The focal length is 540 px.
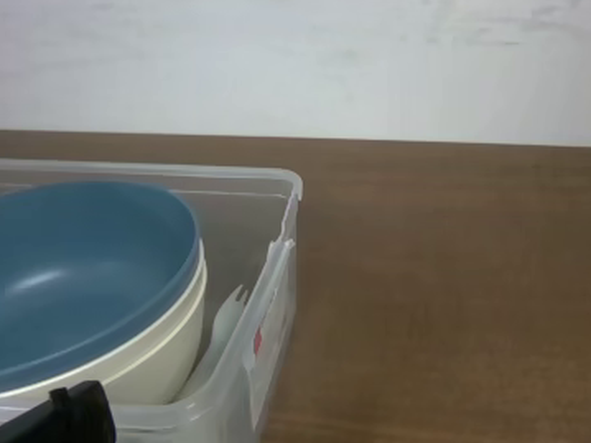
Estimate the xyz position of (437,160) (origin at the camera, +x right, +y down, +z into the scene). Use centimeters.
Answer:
(15.6, -6.7, 57.1)

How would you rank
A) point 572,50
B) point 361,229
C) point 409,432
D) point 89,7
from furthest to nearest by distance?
1. point 89,7
2. point 572,50
3. point 361,229
4. point 409,432

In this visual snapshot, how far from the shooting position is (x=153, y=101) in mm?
669

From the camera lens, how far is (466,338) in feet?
1.107

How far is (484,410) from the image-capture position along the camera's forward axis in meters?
0.290

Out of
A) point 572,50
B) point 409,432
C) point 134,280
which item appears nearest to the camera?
point 409,432

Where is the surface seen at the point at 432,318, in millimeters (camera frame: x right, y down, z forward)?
(94, 67, 357)

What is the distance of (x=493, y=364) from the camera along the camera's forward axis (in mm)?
317

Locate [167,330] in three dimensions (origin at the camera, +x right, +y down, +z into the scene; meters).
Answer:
(-0.058, 0.050, 0.259)

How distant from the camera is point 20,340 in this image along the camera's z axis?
13.15 inches

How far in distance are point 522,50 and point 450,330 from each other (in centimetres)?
36.2

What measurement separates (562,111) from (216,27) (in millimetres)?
403

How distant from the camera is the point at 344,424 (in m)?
0.293

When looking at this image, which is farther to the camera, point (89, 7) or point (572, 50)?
point (89, 7)

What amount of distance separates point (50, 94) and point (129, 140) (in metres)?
0.118

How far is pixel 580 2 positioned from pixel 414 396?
45.4 cm

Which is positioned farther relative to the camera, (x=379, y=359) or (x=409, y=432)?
(x=379, y=359)

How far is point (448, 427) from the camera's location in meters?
0.283

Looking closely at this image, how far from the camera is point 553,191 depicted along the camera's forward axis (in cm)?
49.6

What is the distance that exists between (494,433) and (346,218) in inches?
9.47

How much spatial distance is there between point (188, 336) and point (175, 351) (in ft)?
0.037

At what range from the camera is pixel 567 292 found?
36.7 cm

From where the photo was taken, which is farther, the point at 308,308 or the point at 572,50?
the point at 572,50
